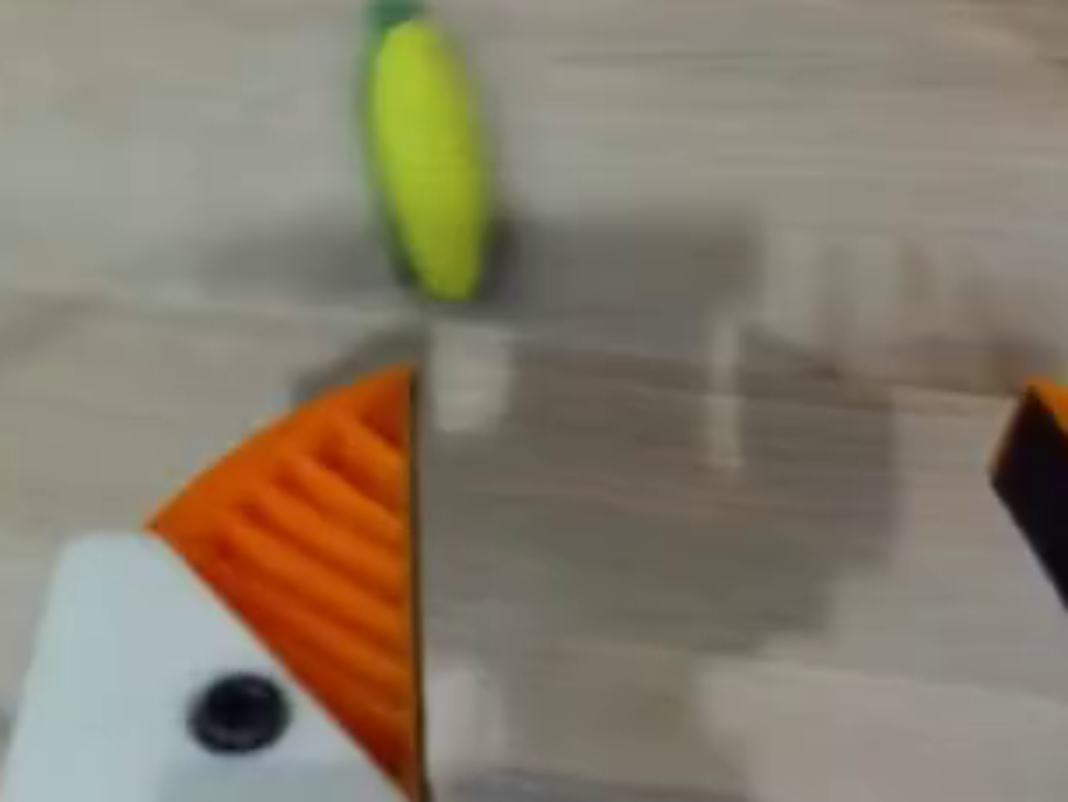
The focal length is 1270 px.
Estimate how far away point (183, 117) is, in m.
0.43
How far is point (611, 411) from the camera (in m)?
0.42
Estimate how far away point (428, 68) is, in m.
0.39
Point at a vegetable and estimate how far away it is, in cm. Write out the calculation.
Location: (418, 145)
Endpoints: (361, 155), (487, 141)
Apparent size = √((487 − 361)² + (155 − 141)²) = 127 px
Actual size ≈ 3.9 cm
Depth = focal length × actual size / apparent size = 1270 × 3.9 / 127 = 39.0 cm
